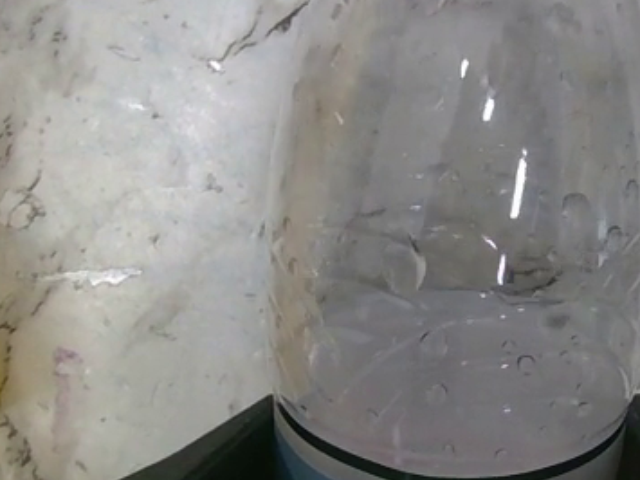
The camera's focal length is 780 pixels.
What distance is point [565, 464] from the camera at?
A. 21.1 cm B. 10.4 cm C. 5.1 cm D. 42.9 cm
B
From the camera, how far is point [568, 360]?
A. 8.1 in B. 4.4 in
B
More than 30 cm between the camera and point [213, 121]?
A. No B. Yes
A
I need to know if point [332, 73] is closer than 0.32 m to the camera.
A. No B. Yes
B
